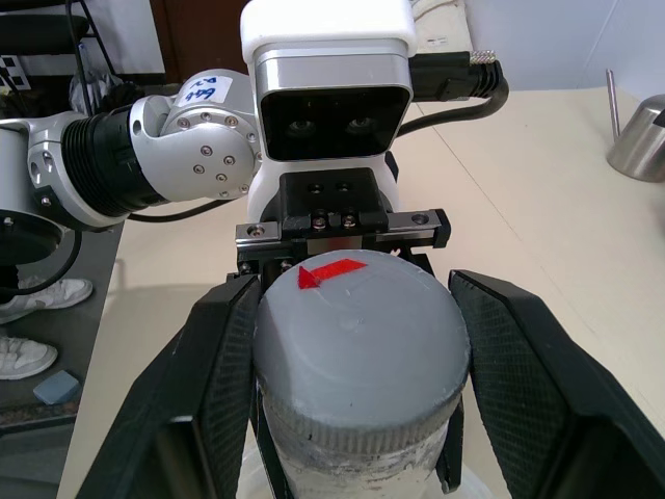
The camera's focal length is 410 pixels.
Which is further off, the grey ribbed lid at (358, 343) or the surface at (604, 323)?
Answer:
the surface at (604, 323)
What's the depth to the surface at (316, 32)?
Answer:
10.0 centimetres
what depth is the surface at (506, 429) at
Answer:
7.5 centimetres
